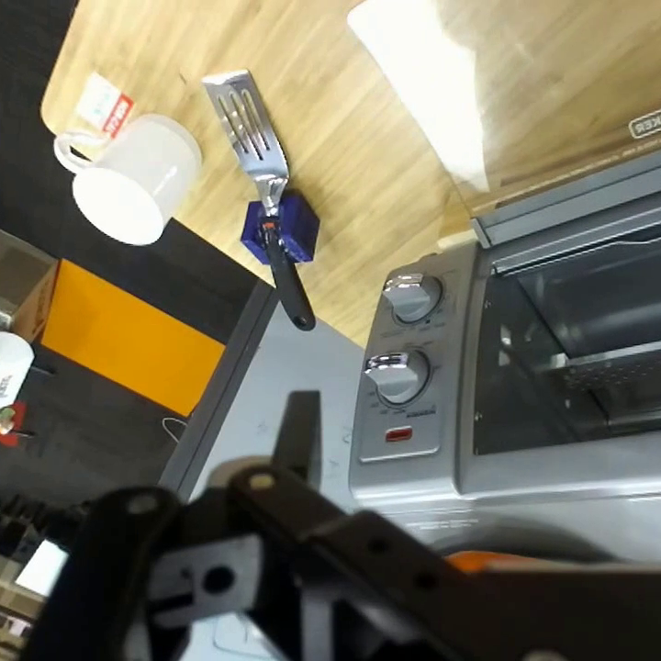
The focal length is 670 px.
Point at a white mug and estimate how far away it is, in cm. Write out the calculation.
Location: (131, 184)
Edges: (122, 129), (146, 244)
Size in pixels = √((146 − 122)² + (244 − 129)²) = 117 px
Actual size ≈ 9.0 cm
Depth = focal length × actual size / size in pixels = 670 × 9.0 / 117 = 51.5 cm
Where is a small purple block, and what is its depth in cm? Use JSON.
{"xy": [298, 218], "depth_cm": 55.9}
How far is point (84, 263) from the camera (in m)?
1.876
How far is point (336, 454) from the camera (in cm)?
115.8
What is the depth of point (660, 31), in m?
0.397
